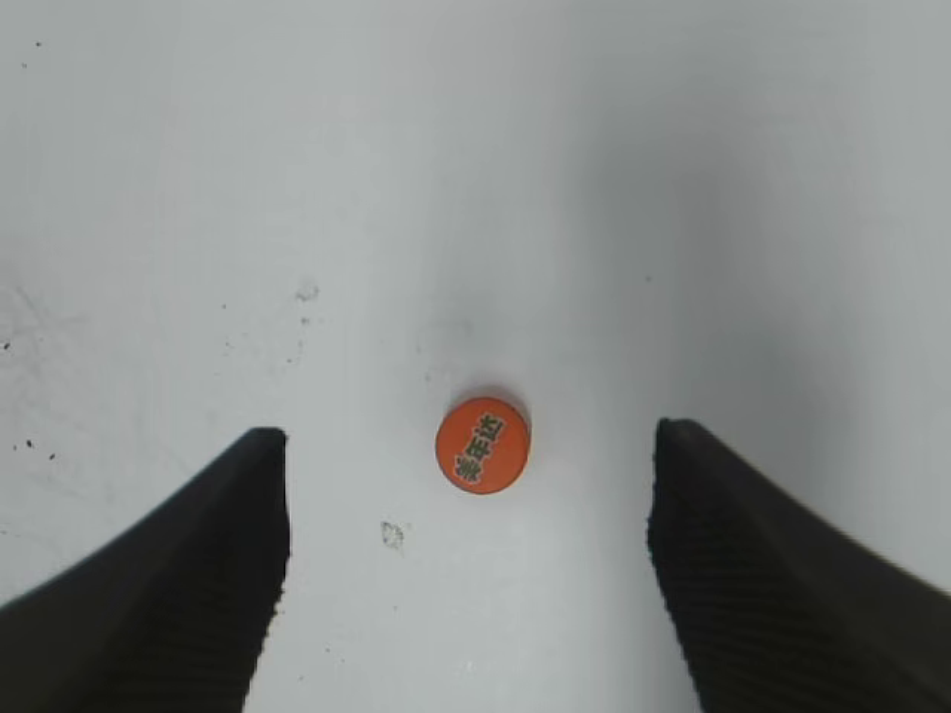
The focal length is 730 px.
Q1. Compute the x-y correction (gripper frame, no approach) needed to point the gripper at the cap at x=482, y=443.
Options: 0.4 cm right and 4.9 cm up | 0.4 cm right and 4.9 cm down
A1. 0.4 cm right and 4.9 cm down

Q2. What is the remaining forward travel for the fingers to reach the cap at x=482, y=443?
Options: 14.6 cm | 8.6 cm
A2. 8.6 cm

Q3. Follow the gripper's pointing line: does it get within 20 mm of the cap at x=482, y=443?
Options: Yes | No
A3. No

